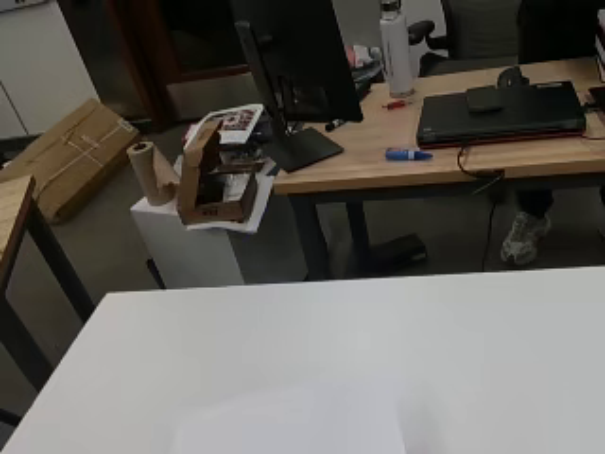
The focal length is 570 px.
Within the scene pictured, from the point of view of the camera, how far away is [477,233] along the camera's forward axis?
2.310 m

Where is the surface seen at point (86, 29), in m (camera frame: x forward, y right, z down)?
(3.556, -1.346, -1.216)

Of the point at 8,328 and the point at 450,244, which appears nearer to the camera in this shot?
the point at 8,328

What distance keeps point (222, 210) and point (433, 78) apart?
73.8 cm

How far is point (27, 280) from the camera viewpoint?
107.53 inches

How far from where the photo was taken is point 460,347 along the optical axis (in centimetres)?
70.3

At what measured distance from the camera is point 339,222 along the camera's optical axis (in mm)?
2543

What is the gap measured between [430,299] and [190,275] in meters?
1.311

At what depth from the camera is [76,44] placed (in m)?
3.640

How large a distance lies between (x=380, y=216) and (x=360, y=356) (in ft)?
6.092

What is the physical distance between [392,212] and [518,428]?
6.515 ft

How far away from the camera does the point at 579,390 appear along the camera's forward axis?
62.1 cm

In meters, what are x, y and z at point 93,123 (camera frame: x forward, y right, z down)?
(3.587, -1.313, -0.641)

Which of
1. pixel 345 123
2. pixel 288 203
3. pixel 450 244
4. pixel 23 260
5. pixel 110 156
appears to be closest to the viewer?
pixel 345 123

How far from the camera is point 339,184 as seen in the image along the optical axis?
1347 millimetres

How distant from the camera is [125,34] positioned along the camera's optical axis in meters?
3.511

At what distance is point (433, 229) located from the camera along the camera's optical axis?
2.394 m

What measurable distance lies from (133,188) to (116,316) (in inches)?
98.38

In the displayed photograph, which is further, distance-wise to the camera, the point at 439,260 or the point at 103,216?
the point at 103,216

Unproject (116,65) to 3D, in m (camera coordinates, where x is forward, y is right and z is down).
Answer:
(3.668, -1.198, -1.028)

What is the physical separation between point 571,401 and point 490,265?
158.5cm

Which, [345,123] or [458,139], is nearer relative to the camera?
[458,139]

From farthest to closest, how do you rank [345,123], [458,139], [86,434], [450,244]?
[450,244]
[345,123]
[458,139]
[86,434]
